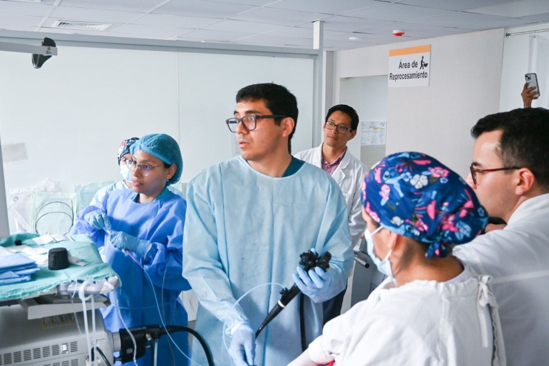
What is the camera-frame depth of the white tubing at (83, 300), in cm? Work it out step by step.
Edges: (84, 280), (94, 365)
Physical size across the view ≈ 19.3 cm
Apparent size = √((94 - 84)² + (365 - 280)²) = 86 px
Focal length ≈ 450 px
Depth = focal length · physical size / apparent size = 450 · 19.3 / 86 = 101.0 cm
